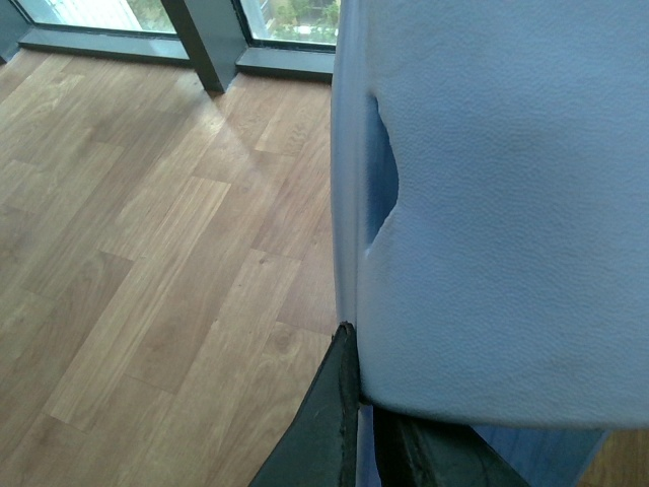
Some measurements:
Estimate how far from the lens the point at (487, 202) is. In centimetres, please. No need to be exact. about 6 centimeters
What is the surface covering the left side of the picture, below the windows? It is a floor with a wood-plank look.
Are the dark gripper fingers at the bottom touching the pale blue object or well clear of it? They appear to be right up against its lower left edge.
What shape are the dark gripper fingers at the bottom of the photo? Tapered, roughly triangular
